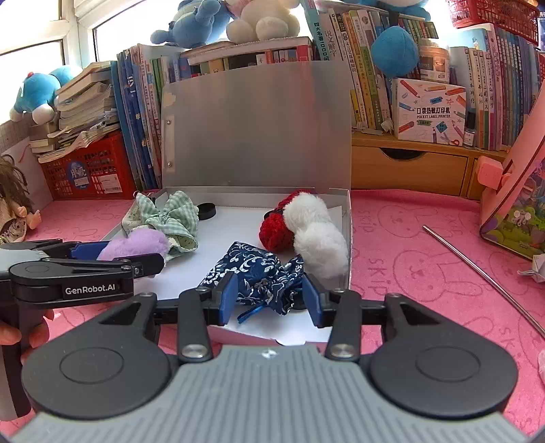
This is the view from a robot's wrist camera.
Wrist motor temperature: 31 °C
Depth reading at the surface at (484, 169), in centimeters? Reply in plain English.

That's 25.2 cm.

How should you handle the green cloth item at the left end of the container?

Pinch a fold of the fabric gently and lift it slowly so it doesn't snag on the container's edge.

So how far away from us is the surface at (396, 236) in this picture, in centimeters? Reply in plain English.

Maybe 29.3 cm.

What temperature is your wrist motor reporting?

31 °C

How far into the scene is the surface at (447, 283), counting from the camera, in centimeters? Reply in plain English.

The depth is 21.4 cm.

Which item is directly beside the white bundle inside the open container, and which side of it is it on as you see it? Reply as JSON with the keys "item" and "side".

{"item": "red bundle", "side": "left"}

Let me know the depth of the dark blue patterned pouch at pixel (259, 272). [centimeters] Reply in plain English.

Depth: 21.2 cm.

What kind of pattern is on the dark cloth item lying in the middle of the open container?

Small light marks on dark blue

